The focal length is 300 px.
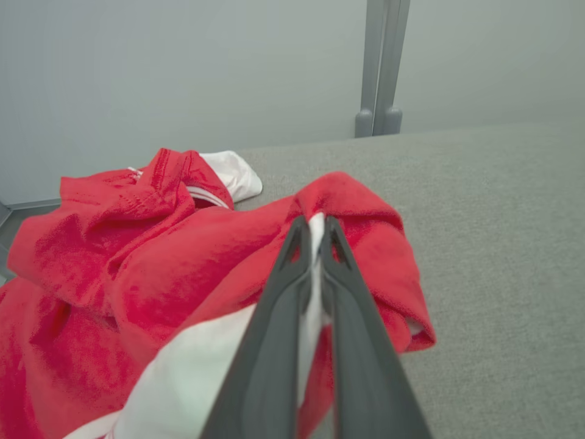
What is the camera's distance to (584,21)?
0.51 metres

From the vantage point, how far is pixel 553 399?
176mm

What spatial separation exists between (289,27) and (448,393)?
1.894 feet

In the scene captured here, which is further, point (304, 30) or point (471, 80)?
point (471, 80)

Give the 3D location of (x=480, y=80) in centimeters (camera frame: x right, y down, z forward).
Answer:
(40.1, -29.6, 59.9)

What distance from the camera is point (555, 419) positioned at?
17.0cm

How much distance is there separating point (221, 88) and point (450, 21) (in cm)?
45.5

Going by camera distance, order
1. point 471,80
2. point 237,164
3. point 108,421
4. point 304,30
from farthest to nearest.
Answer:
point 471,80, point 304,30, point 237,164, point 108,421

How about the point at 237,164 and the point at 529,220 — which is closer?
the point at 529,220

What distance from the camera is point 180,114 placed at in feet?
2.13

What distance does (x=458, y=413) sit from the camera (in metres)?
0.18

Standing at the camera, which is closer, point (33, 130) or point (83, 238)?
point (83, 238)

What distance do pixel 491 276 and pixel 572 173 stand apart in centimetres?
18.0

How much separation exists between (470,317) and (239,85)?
57.3 centimetres

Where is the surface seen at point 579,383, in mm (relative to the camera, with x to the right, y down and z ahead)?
(185, 107, 178)

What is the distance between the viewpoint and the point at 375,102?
636mm

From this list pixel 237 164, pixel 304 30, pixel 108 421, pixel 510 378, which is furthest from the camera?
pixel 304 30

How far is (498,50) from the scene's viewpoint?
552mm

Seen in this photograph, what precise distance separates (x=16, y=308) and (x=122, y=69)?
51.1 centimetres

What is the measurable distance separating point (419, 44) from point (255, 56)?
316 millimetres

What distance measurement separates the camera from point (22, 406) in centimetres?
19.1

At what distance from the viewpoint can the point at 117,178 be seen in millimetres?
236

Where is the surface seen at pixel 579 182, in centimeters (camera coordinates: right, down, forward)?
(29.6, -3.8, 28.4)
